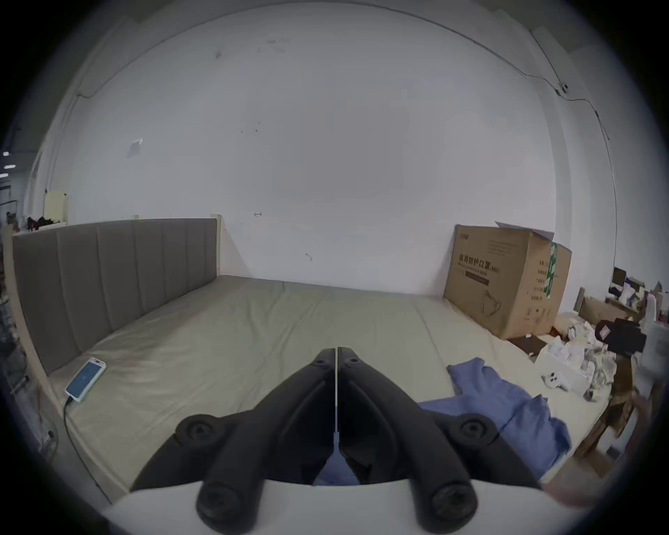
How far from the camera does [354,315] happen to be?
0.810m

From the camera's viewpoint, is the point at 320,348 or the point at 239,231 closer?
the point at 320,348

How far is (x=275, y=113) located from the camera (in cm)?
96.4

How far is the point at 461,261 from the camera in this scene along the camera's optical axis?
106.8cm

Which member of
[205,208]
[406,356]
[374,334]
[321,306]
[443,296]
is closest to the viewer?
[406,356]

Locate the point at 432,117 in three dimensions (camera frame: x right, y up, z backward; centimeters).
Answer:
(66.2, 102.2, -97.3)

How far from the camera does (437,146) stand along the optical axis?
1021mm

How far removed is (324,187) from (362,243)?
15.56 inches

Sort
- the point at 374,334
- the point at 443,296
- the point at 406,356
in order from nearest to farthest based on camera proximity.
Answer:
the point at 406,356
the point at 374,334
the point at 443,296

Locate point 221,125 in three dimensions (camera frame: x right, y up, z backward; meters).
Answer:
(-0.759, 0.959, -0.961)

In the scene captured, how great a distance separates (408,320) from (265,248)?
2.913ft

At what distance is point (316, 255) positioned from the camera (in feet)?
3.823

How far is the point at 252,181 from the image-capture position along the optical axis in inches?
41.79

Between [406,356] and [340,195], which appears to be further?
[340,195]

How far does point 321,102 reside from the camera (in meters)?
0.957

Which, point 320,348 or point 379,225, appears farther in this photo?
point 379,225

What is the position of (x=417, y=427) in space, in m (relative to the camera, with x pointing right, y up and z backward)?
(0.026, -0.051, -0.046)

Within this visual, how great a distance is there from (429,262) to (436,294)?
9.27 inches

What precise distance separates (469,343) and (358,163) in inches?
42.46

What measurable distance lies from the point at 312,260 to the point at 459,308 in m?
0.925

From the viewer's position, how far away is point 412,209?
3.659 feet

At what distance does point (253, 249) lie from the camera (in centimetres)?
115.0

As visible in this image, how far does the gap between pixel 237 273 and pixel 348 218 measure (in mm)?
781
